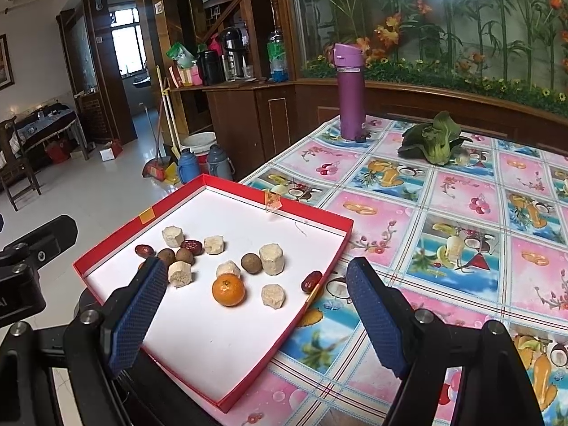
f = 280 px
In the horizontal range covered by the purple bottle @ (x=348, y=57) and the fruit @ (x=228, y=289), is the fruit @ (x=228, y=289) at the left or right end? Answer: Left.
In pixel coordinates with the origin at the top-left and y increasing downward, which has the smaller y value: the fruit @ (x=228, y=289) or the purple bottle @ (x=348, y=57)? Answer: The purple bottle.
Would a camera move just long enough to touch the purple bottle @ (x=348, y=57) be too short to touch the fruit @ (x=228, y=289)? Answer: No.
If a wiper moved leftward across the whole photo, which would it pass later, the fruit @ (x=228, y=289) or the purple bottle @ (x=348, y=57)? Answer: The fruit.
